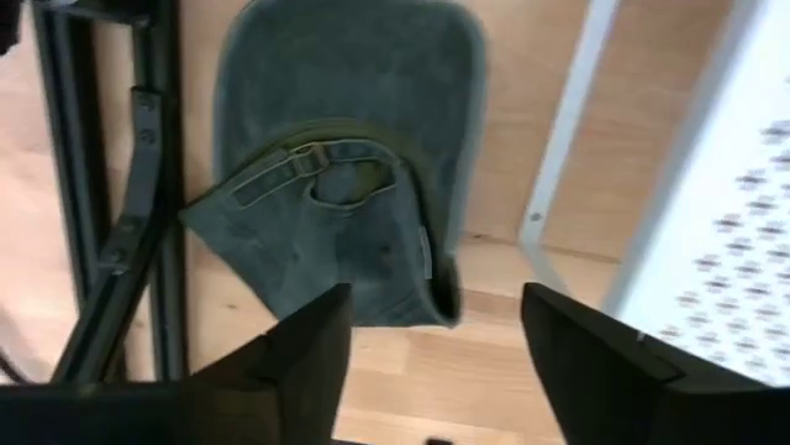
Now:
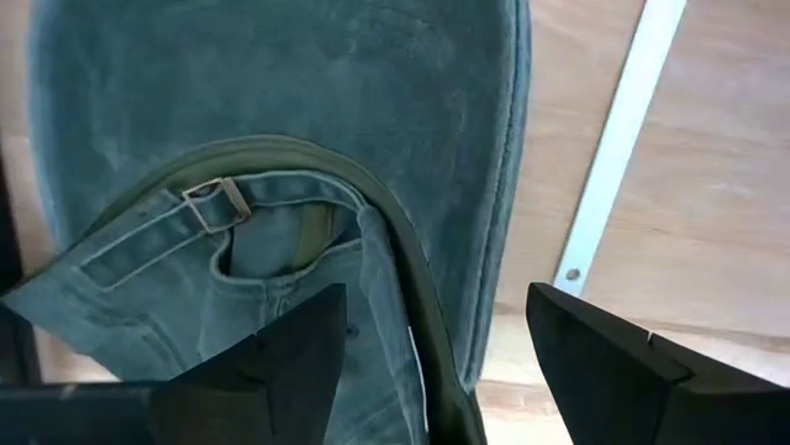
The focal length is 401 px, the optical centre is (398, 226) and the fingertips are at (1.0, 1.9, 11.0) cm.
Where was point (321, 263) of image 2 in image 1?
[369, 200]
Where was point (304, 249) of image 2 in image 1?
[360, 189]
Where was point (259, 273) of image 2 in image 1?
[335, 201]
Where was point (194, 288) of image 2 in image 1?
[293, 208]
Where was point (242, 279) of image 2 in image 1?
[325, 203]
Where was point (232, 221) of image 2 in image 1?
[317, 170]
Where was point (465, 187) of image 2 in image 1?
[453, 149]
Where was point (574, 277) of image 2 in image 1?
[537, 219]
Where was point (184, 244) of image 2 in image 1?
[288, 182]
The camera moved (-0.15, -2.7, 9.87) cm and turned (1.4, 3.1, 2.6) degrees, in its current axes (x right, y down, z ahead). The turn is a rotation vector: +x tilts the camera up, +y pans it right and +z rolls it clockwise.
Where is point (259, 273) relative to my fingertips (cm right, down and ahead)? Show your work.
Match in image 1: (335, 201)
Lens distortion: small
Corrected for the turn = (335, 201) rotated by (-1.4, -3.1, -2.6) degrees = (312, 214)
Disparity in y = 214 - 273 = -59 px
Pixels from centre = 214 - 226 = -12 px
Depth = (focal length * move down - pixels from centre * move ahead) / disparity = (401 * (-2.7) - (-12) * 9.87) / (-59) = (-1082.7 - (-118.44)) / (-59) = -964.26 / (-59) = 16.3 cm
Right of the camera = (x - centre x) * depth / focal length = (259 - 398) * 16.3 / 401 = -5.7 cm
Down from the camera = (y - centre y) * depth / focal length = (273 - 226) * 16.3 / 401 = 1.9 cm
Offset = (right, down, depth) - fingertips = (-5.7, 1.9, 16.3) - (1.0, 1.9, 11.0) = (-6.7, 0.0, 5.3) cm
Would the fingertips close on that exact spot? no
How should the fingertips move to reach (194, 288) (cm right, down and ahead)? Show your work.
Match in image 1: (293, 208)
Lens distortion: small
Corrected for the turn = (293, 208) rotated by (-1.4, -3.1, -2.6) degrees = (269, 223)
Disparity in x = 269 - 194 = 75 px
Pixels from centre = 269 - 398 = -129 px
Depth = (focal length * move right - pixels from centre * move ahead) / disparity = (401 * (-0.15) - (-129) * 9.87) / 75 = (-60.15 - (-1273.23)) / 75 = 1213.08 / 75 = 16.2 cm
Right of the camera = (x - centre x) * depth / focal length = (194 - 398) * 16.2 / 401 = -8.2 cm
Down from the camera = (y - centre y) * depth / focal length = (288 - 226) * 16.2 / 401 = 2.5 cm
Offset = (right, down, depth) - fingertips = (-8.2, 2.5, 16.2) - (1.0, 1.9, 11.0) = (-9.2, 0.6, 5.2) cm
Would the fingertips close on that exact spot? no
